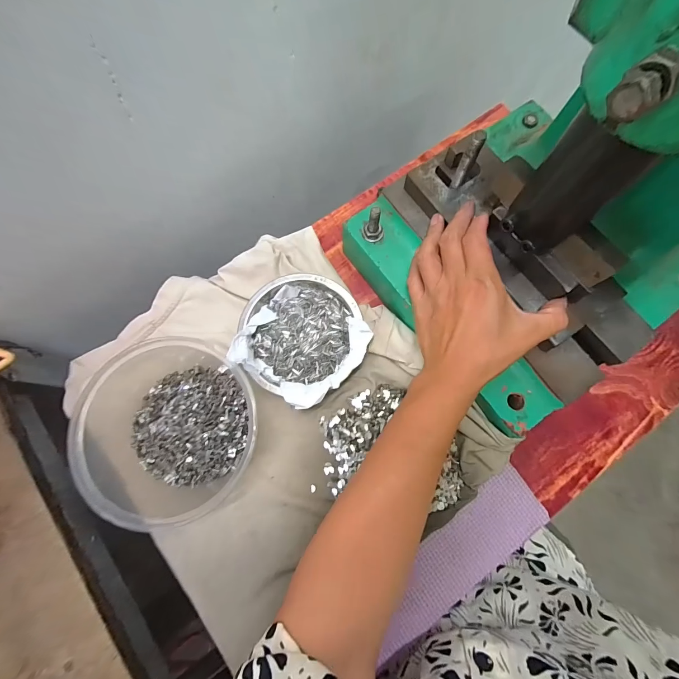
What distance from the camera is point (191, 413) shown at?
285mm

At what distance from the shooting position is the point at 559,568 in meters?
0.373

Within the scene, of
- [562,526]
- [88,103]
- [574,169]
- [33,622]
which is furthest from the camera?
[562,526]

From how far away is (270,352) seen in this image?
33.1cm

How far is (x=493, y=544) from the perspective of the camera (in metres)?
0.286

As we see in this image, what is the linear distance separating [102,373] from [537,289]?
36.1 centimetres

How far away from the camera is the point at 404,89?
40.8 centimetres

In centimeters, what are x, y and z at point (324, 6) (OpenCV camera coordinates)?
(-1.6, -33.6, 33.4)

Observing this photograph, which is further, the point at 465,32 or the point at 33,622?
the point at 465,32

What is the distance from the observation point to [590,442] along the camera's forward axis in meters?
0.316

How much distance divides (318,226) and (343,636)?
37.0 cm

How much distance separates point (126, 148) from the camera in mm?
395

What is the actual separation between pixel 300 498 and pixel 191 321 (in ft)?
0.699

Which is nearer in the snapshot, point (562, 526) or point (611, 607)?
point (611, 607)

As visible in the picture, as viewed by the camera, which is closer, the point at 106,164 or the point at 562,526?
the point at 106,164

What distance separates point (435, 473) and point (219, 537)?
0.208 m

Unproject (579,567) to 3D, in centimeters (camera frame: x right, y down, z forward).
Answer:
(30.2, 28.8, 38.4)

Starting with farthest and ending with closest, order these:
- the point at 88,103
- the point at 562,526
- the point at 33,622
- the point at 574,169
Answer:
the point at 562,526 → the point at 88,103 → the point at 33,622 → the point at 574,169

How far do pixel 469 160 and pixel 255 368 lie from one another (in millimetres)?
259

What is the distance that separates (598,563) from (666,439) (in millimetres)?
467

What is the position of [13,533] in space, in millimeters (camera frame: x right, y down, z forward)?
(-271, 162, 266)

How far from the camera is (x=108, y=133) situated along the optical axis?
371 mm

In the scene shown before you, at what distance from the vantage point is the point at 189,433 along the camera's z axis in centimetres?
28.1
